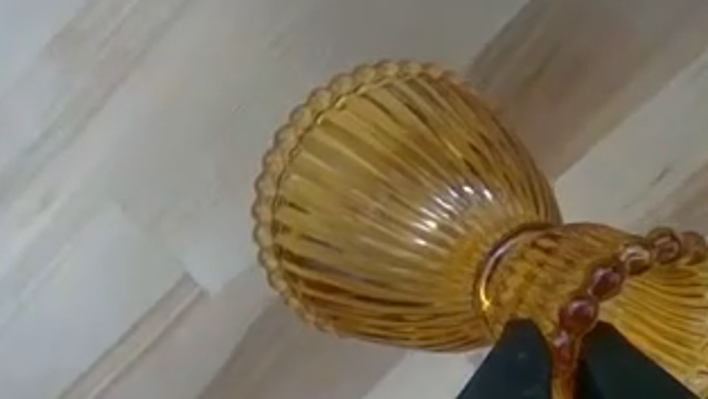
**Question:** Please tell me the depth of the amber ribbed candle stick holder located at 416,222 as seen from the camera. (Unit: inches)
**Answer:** about 5 in

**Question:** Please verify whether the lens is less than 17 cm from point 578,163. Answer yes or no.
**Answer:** no

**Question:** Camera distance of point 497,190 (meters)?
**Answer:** about 0.14 m

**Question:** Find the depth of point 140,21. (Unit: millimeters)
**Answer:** about 237 mm

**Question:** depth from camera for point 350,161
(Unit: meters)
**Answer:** about 0.14 m

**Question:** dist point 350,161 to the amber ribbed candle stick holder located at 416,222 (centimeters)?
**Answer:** about 2 cm

